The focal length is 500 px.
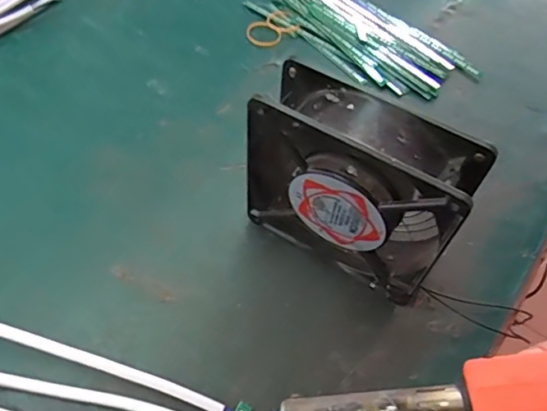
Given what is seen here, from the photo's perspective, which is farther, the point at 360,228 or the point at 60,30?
the point at 60,30

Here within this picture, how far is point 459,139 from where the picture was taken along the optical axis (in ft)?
0.80

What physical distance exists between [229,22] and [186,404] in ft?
1.12

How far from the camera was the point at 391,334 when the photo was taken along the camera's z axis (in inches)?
12.29

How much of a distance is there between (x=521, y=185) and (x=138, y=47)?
33.9 centimetres

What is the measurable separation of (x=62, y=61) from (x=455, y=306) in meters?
0.37

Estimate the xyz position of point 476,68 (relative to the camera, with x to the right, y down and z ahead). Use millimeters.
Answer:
(178, -120, 439)

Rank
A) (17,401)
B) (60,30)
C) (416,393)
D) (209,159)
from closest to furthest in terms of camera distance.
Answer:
1. (416,393)
2. (17,401)
3. (209,159)
4. (60,30)

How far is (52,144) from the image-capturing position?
37.7 cm

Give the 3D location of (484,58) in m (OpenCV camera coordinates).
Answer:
(0.188, -0.130, 0.445)

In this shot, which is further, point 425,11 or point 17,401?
point 425,11

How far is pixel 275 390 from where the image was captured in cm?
28.9

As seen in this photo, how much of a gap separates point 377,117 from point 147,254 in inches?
7.00

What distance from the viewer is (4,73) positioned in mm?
418

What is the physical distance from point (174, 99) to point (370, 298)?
0.23 m

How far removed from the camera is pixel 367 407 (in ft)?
0.72

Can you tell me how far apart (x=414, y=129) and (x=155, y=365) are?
19.6 cm

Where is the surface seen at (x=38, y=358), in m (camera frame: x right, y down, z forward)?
(-0.131, 0.085, 0.279)

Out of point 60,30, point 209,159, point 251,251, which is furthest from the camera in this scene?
point 60,30

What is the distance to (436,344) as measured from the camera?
0.31 metres

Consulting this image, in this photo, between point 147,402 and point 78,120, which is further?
point 78,120

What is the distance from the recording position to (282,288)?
322mm

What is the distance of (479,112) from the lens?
41.6 centimetres
